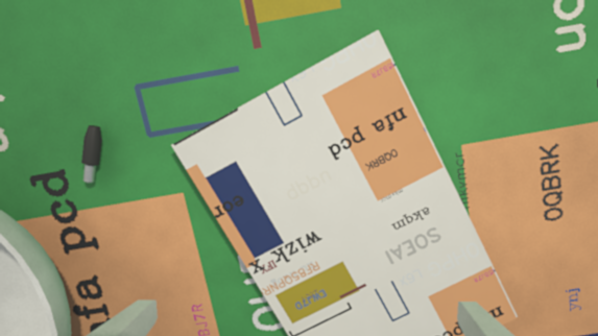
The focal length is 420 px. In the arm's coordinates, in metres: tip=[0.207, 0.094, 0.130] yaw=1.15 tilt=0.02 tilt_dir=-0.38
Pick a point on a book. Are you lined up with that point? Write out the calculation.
Book: pixel (347, 216)
Spot straight below the gripper: (318, 211)
Gap right in the picture ≈ 0.016 m
Gap up in the picture ≈ -0.002 m
Picture right, in the arm's axes = (cos(yaw), sin(yaw)) = (cos(1.15), sin(1.15)) = (0.408, 0.913)
Picture up, in the arm's axes = (-sin(yaw), cos(yaw)) = (-0.913, 0.408)
Move = gap right · picture right + gap up · picture up = 0.016 · (0.408, 0.913) + (-0.002) · (-0.913, 0.408) = (0.008, 0.014) m
Goal = tip + move = (0.207, 0.094) + (0.008, 0.014) = (0.215, 0.108) m
Distance to move = √(0.008² + 0.014²) = 0.016 m
Lined up (within 0.02 m)? 0.016 < 0.02, so yes
